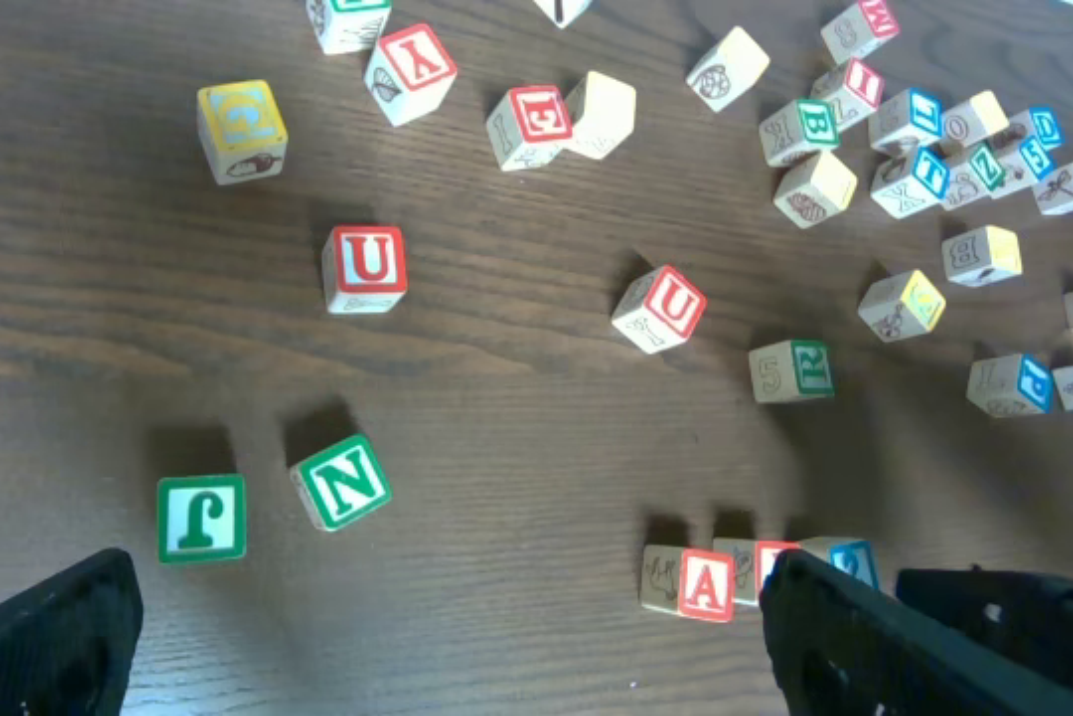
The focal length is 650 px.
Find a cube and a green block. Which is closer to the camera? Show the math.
Cube: at (412, 70), depth ≈ 30.4 cm
Green block: at (342, 480), depth ≈ 25.2 cm
Compare the depths: 25.2 < 30.4
Closer to the camera: green block
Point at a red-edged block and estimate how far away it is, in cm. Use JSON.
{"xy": [364, 255], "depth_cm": 27.6}
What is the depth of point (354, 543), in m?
0.279
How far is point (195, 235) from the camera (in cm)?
28.4
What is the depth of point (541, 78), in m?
0.367
